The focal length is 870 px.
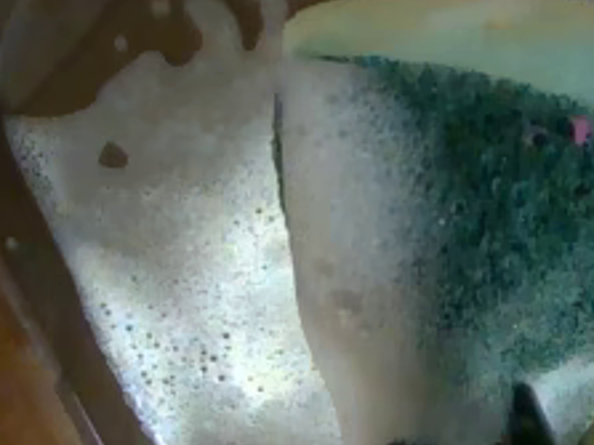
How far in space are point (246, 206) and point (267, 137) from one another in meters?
0.020

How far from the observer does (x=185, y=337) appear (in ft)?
0.834

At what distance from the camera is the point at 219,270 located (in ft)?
0.812

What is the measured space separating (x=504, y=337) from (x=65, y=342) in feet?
0.603

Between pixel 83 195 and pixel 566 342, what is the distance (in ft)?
0.565

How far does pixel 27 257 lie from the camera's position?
9.61 inches

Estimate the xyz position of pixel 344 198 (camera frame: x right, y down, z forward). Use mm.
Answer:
(5, -3, 93)

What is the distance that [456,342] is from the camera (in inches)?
3.54

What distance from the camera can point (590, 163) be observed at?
83 mm

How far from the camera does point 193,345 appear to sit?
0.838 ft

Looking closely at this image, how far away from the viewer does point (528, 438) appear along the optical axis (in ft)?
0.260

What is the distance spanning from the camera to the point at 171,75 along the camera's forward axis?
229mm

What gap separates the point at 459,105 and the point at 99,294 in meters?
0.180

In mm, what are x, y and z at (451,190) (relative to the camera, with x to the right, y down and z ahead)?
(16, -3, 87)

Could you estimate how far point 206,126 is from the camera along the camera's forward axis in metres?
0.234

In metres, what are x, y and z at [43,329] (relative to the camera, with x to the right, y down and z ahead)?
(-0.065, 0.027, 0.252)
